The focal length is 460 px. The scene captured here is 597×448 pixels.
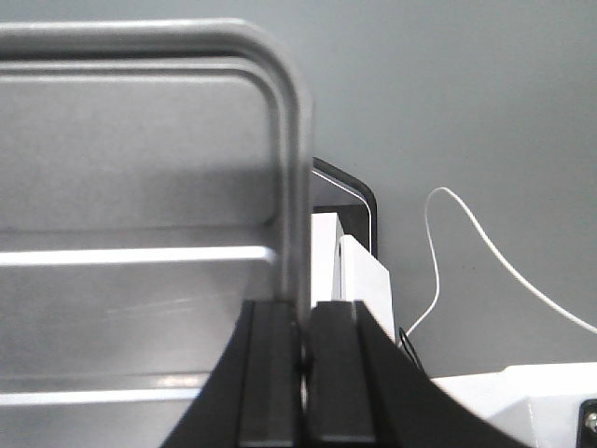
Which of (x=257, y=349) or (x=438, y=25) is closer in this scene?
(x=257, y=349)

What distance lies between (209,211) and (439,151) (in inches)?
33.76

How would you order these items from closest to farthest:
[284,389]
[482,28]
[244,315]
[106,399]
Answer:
[284,389] < [244,315] < [106,399] < [482,28]

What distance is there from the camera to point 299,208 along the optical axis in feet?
0.40

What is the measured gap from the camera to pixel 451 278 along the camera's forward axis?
96.7 centimetres

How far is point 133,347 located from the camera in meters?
0.14

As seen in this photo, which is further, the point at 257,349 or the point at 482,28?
the point at 482,28

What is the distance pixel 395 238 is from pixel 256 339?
901mm

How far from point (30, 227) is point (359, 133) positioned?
2.815 feet

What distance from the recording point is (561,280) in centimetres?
100.1

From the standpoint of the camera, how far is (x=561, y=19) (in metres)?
0.92

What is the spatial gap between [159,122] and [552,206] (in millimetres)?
1002

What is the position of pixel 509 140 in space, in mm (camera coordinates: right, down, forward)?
(417, -136, 917)

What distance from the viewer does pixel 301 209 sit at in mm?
121

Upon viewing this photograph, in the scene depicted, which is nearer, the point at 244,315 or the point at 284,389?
the point at 284,389

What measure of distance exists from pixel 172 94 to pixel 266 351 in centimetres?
6.4

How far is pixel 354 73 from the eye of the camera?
3.044ft

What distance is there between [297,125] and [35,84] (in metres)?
0.06

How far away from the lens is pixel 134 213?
124mm

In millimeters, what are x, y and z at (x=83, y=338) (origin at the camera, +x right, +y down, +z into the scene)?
(-65, 39, 142)

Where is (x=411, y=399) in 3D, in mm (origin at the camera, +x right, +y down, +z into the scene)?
(19, 32, 77)

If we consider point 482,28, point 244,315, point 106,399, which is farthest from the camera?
point 482,28

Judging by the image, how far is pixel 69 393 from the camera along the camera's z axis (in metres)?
0.15
